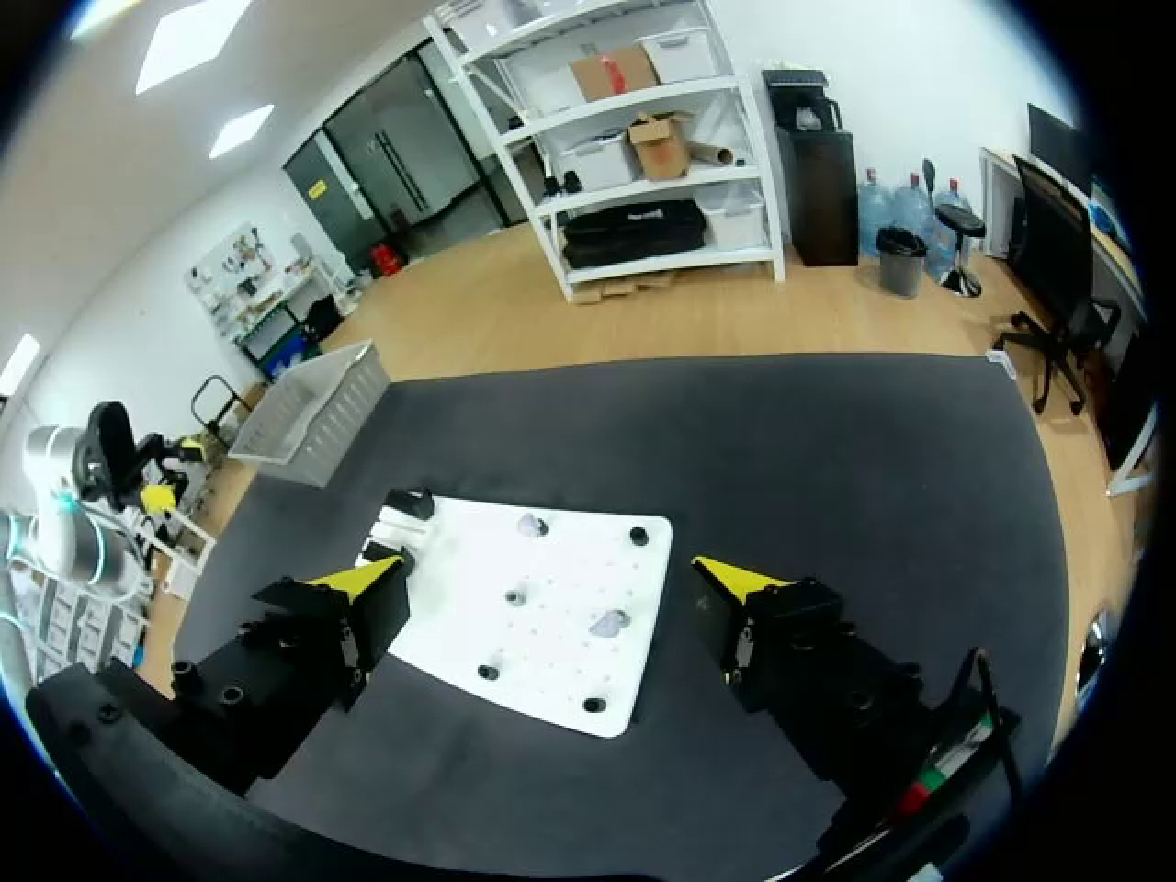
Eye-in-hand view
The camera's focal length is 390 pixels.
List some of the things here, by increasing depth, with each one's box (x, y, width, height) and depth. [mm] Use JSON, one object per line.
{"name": "white perforated board", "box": [371, 496, 302, 241], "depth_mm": 254}
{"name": "gray plastic basket", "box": [230, 342, 160, 145], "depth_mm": 655}
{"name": "cardboard box", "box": [628, 112, 63, 68], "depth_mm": 1225}
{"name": "white metal shelf", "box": [537, 162, 224, 55], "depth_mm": 1310}
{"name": "white plastic bin", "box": [560, 129, 81, 62], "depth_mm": 1392}
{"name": "white plastic bin", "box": [695, 186, 71, 64], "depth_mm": 1439}
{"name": "white metal shelf", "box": [568, 244, 206, 41], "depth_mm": 1645}
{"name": "black bag", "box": [564, 200, 142, 68], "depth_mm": 1794}

